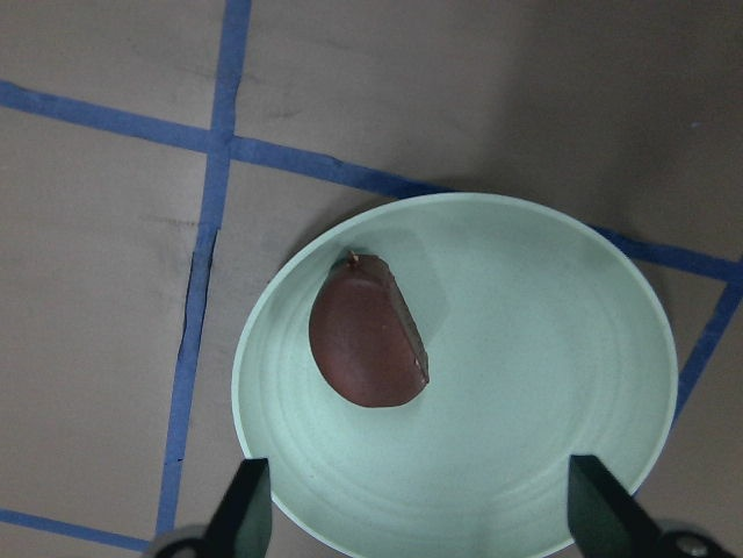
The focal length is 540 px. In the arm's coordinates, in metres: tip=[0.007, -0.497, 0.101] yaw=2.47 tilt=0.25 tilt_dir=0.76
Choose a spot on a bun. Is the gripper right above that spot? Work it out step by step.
Bun: pixel (366, 345)
Going straight down, the gripper lands at: (410, 367)
Gap right in the picture ≈ -0.017 m
Gap up in the picture ≈ 0.011 m
Picture right, in the arm's axes = (cos(yaw), sin(yaw)) = (cos(2.47), sin(2.47)) = (-0.783, 0.622)
Picture up, in the arm's axes = (-sin(yaw), cos(yaw)) = (-0.622, -0.783)
Move = gap right × picture right + gap up × picture up = -0.017 × (-0.783, 0.622) + 0.011 × (-0.622, -0.783) = (0.006, -0.019) m
Target = tip + move = (0.007, -0.497) + (0.006, -0.019) = (0.013, -0.516) m
Distance to move = √(0.006² + (-0.019)²) = 0.01992 m
Lined up (within 0.02 m)? 0.01992 < 0.02, so yes
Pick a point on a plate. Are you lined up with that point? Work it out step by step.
Plate: pixel (546, 348)
Going straight down, the gripper lands at: (410, 367)
Gap right in the picture ≈ 0.066 m
Gap up in the picture ≈ -0.010 m (measured parallel to the ground, though from here the point appears above the landing spot)
Picture right, in the arm's axes = (cos(yaw), sin(yaw)) = (cos(2.47), sin(2.47)) = (-0.783, 0.622)
Picture up, in the arm's axes = (-sin(yaw), cos(yaw)) = (-0.622, -0.783)
Move = gap right × picture right + gap up × picture up = 0.066 × (-0.783, 0.622) + (-0.010) × (-0.622, -0.783) = (-0.045, 0.049) m
Target = tip + move = (0.007, -0.497) + (-0.045, 0.049) = (-0.038, -0.448) m
Distance to move = √((-0.045)² + 0.049²) = 0.067 m
Lined up (within 0.02 m)? 0.067 ≥ 0.02, so no
